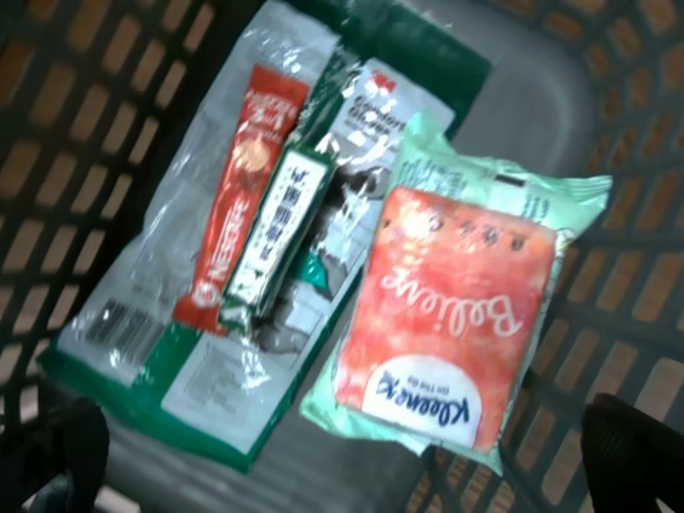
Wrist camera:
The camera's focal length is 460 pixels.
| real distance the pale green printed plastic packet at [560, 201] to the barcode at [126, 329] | 24 cm |
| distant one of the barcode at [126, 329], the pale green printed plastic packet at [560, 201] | the barcode |
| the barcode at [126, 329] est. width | 4 cm |
